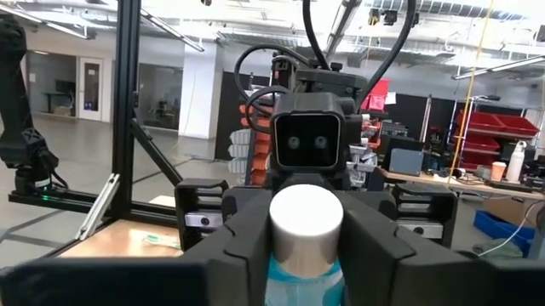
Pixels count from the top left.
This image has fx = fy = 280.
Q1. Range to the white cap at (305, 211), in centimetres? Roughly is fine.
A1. 9

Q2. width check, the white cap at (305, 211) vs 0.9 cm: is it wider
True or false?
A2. true

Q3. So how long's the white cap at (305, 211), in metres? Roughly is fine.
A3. 0.03

